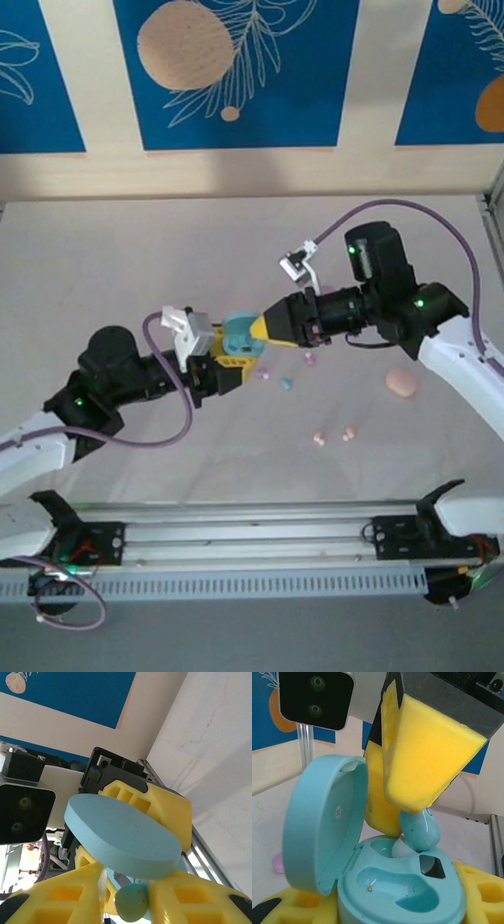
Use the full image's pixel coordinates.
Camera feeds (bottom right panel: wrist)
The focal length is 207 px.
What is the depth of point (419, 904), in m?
0.062
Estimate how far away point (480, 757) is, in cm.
63.6
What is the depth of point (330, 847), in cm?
6.6
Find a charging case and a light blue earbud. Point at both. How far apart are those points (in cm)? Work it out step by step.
Charging case: at (404, 895), depth ≈ 6.4 cm
Light blue earbud: at (420, 829), depth ≈ 7.8 cm
Gap across the image ≈ 1.9 cm
Depth gap = 7.8 − 6.4 = 1.4 cm
Total distance = √(gap across the image² + depth gap²) = √(1.9² + 1.4²) = 2.4 cm
